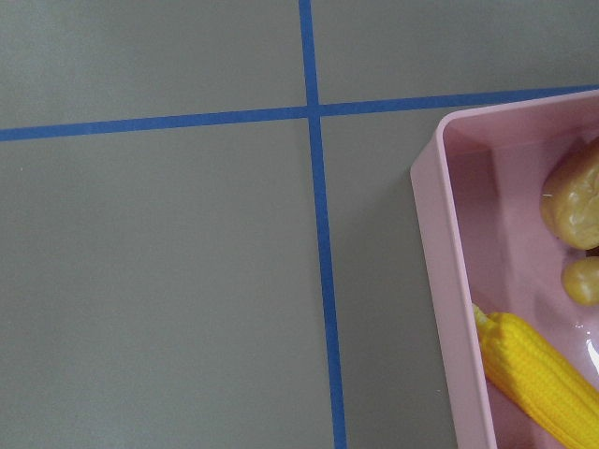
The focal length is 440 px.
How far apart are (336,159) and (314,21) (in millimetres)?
120

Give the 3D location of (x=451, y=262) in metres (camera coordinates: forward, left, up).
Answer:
(0.277, -0.096, -0.022)

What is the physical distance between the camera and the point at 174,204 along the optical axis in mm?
362

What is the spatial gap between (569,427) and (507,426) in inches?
2.00

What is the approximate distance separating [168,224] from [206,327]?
0.297ft

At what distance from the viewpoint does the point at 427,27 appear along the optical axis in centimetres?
37.0

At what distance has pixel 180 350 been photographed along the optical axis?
356mm

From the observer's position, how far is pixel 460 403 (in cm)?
31.5

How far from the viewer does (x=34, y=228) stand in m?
0.360

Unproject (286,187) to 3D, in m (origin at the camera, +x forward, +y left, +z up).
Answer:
(0.363, 0.011, 0.033)

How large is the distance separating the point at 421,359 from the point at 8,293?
34.4cm

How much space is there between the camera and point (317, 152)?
364mm

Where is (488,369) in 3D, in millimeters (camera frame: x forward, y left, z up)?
(332, -143, -109)

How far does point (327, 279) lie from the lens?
1.180ft

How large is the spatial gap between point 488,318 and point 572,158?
0.146 m

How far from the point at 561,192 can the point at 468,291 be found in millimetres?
135

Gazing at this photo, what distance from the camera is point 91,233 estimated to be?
1.182 feet

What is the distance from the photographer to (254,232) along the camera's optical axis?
36.1cm
